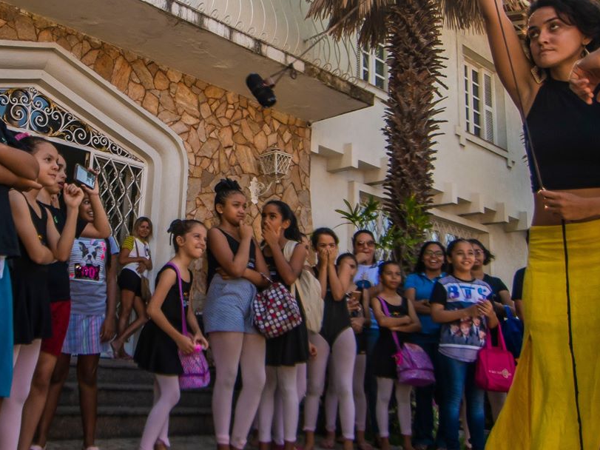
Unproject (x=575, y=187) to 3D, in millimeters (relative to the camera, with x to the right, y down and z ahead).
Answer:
(998, -145, 2835)

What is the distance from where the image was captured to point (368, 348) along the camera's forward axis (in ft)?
22.5

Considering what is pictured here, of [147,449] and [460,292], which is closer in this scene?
[147,449]

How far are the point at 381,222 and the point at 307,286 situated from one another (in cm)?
593

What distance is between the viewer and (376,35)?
9.64 meters

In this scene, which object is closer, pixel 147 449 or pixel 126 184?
pixel 147 449

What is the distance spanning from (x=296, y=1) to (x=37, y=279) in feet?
23.9

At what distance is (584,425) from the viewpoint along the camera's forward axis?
2745 millimetres

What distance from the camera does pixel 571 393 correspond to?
281 centimetres

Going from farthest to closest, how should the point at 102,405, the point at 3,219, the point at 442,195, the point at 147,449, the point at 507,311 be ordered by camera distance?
the point at 442,195, the point at 507,311, the point at 102,405, the point at 147,449, the point at 3,219

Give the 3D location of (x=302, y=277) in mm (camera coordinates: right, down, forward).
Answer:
(-7, 418, 5867)

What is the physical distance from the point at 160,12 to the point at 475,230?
8470 millimetres

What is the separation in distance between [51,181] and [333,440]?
148 inches

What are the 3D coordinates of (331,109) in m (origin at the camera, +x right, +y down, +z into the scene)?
(0.40, -1.64, 10.14)

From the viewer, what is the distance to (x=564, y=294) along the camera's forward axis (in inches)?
112

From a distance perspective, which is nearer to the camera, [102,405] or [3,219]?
[3,219]

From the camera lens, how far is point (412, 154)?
880cm

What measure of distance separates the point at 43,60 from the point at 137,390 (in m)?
3.63

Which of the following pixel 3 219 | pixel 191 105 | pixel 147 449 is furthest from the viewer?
pixel 191 105

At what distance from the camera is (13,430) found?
330 centimetres

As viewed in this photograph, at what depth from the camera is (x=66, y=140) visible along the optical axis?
7.66 meters

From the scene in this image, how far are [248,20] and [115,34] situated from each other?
1.95 m

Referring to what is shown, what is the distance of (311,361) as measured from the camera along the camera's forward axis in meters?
5.90
